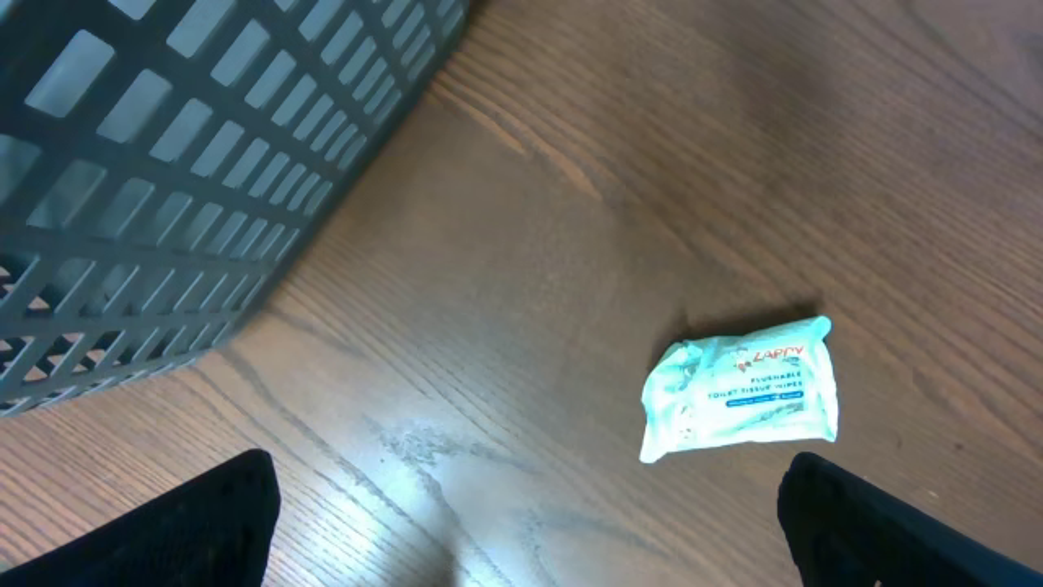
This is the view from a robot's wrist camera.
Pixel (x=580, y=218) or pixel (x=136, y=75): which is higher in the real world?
Pixel (x=136, y=75).
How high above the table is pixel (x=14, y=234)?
21.9 cm.
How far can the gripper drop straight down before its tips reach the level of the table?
27.4 cm.
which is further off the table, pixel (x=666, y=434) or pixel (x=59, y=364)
Pixel (x=59, y=364).
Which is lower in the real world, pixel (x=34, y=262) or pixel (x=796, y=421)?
Pixel (x=796, y=421).
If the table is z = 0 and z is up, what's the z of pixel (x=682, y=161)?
0.0 cm.
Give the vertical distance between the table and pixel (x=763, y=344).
2.2 cm.
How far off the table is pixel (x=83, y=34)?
24.0 cm.
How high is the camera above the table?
37.1 cm.
